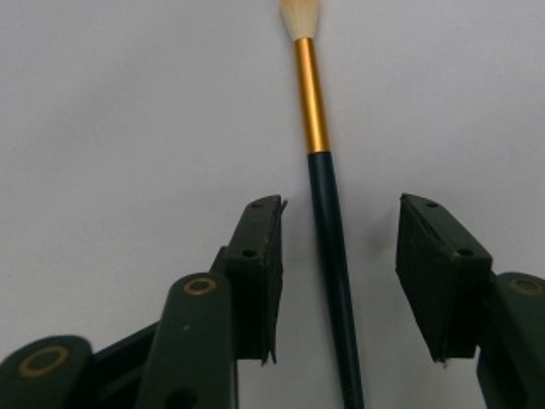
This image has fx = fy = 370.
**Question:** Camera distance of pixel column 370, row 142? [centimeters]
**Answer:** about 11.5 cm

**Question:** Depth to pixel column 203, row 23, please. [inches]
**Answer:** about 4.8 in

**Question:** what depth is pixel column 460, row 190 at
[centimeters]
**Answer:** about 11.3 cm

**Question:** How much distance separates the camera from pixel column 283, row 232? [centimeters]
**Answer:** about 11.8 cm

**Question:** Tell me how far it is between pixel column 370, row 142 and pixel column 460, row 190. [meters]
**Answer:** about 0.032 m

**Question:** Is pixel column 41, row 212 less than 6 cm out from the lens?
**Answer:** no

